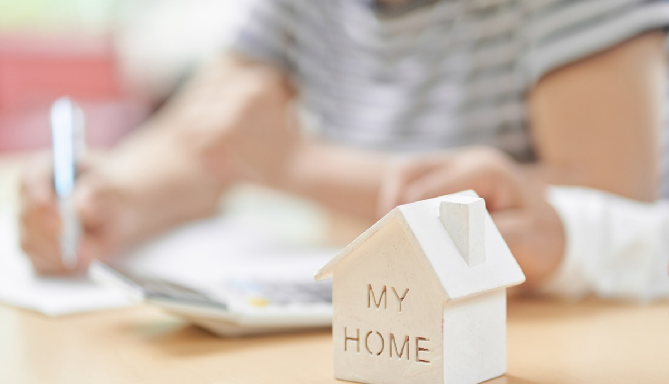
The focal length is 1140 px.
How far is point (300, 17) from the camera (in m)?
1.19
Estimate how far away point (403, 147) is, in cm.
113.4
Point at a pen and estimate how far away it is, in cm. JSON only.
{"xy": [67, 171], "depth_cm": 89.7}
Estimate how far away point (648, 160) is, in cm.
87.9
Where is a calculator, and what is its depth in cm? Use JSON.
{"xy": [228, 300], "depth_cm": 70.6}
